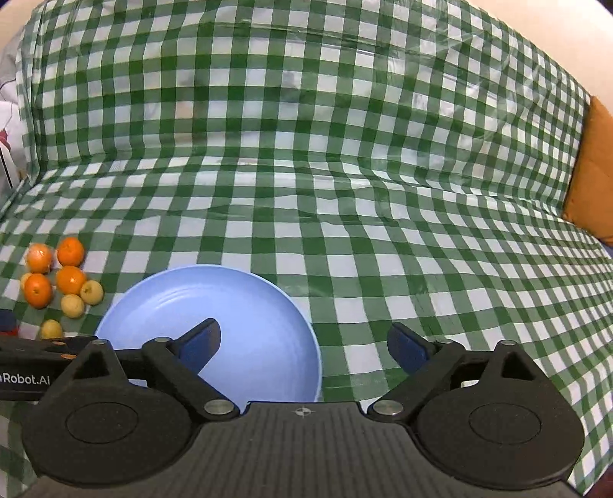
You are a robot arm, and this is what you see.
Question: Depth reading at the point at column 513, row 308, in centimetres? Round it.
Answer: 33 centimeters.

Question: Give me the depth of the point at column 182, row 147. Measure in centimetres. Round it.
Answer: 46 centimeters.

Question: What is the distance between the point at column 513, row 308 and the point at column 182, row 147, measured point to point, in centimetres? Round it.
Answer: 61 centimeters.

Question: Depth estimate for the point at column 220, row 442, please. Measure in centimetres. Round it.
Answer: 5 centimeters.

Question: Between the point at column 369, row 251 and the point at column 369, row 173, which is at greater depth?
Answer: The point at column 369, row 173.

